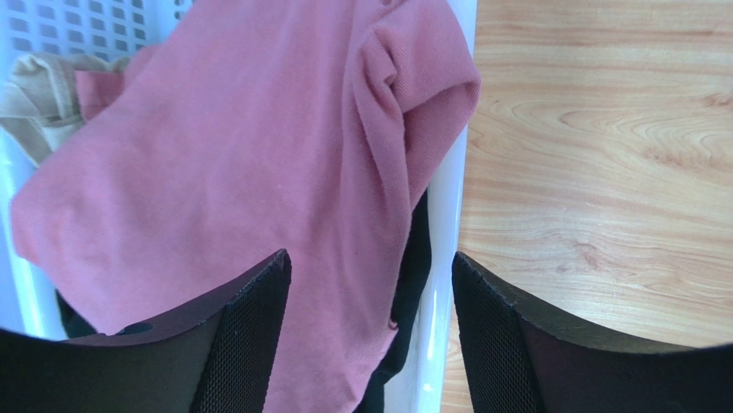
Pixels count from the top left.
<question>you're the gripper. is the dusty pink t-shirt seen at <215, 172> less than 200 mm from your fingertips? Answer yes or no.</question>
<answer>Yes</answer>
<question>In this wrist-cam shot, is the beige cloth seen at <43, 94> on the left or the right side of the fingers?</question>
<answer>left</answer>
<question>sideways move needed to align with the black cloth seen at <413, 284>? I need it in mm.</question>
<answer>right: 20</answer>
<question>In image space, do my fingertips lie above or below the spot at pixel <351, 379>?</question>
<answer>Above</answer>
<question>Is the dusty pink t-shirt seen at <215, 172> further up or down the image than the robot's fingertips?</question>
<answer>Up</answer>
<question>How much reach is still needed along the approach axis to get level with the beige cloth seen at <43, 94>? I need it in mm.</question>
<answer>97</answer>
